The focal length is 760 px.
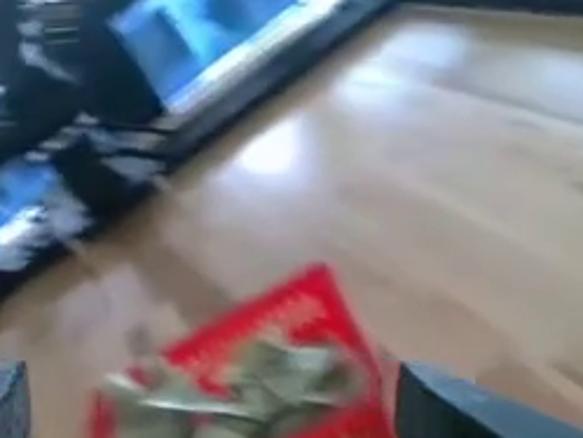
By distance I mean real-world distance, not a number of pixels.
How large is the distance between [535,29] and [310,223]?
9.15 inches

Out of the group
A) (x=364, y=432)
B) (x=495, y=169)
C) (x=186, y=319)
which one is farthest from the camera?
(x=186, y=319)

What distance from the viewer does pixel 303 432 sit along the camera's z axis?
1.021ft

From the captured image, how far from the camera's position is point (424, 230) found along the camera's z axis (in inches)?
18.97

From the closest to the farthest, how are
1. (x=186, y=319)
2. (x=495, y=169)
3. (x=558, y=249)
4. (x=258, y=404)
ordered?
(x=258, y=404) → (x=558, y=249) → (x=495, y=169) → (x=186, y=319)

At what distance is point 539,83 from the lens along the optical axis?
0.556 meters

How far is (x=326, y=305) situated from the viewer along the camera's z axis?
0.391m

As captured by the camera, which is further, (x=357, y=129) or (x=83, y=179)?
(x=83, y=179)

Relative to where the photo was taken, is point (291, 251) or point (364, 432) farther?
point (291, 251)

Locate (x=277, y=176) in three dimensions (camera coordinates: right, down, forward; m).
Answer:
(-0.014, -0.035, 0.651)

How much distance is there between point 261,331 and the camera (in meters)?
0.399

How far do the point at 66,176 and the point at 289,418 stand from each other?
47.9 centimetres

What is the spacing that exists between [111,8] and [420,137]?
79.3cm

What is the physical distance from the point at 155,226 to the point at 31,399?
0.690ft

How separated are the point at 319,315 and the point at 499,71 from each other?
0.291 m

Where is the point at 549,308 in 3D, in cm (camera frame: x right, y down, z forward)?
(11.8, 4.3, 38.4)

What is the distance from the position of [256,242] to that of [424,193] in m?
0.132

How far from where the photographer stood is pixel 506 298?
40.2 cm

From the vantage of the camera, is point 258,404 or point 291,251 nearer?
point 258,404

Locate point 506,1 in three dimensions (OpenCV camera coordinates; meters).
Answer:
(0.172, -0.178, 0.679)

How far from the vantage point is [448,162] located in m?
0.533

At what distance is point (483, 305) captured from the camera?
0.405 meters

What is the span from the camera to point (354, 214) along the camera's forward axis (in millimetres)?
538
